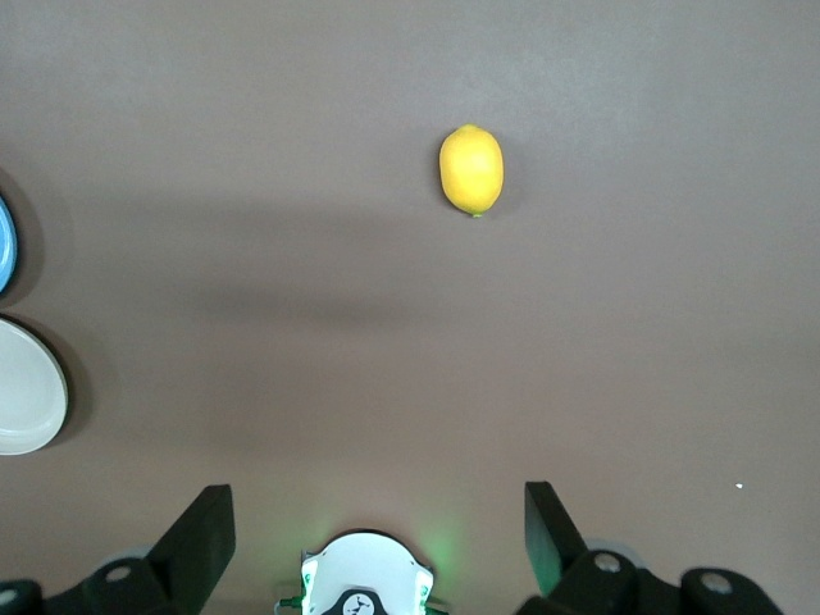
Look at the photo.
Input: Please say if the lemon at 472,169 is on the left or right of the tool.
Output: right
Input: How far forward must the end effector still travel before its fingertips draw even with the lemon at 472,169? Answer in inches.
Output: 13.3
